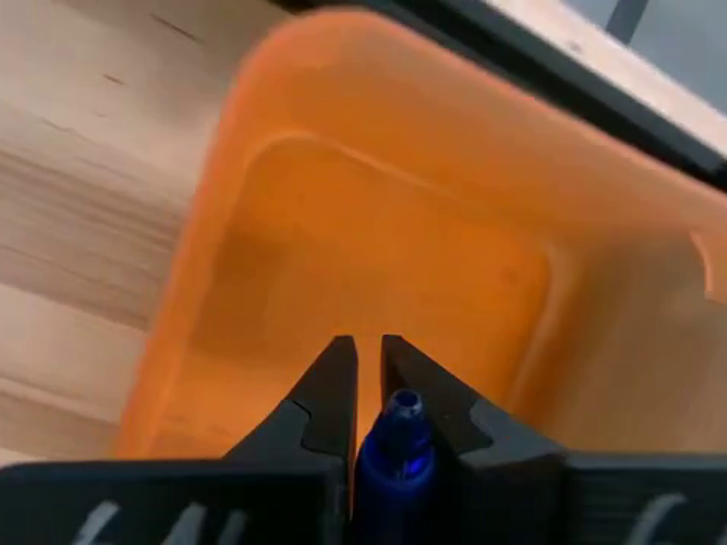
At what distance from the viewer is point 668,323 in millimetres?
137

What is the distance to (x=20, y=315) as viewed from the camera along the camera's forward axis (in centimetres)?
12.2

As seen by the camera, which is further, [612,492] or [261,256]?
[261,256]

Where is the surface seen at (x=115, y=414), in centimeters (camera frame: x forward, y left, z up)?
(13.3, 7.0, -4.0)

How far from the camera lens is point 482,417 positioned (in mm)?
70

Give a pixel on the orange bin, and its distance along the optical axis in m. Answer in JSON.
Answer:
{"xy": [439, 273], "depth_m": 0.156}

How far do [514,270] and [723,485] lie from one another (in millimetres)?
130

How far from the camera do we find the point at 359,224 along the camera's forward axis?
0.146m

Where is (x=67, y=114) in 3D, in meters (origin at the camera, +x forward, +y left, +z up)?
(0.118, 0.075, 0.040)

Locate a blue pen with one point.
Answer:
[396, 444]

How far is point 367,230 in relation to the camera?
0.147 metres

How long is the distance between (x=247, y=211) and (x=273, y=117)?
0.027 metres

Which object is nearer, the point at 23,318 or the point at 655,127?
the point at 23,318

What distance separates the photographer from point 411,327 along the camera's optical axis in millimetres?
156

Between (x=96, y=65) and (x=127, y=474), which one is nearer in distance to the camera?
(x=127, y=474)

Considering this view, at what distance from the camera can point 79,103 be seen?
119 millimetres

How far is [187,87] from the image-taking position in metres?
0.126

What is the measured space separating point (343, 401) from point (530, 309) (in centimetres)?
11.1

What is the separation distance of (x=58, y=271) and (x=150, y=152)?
0.040 m
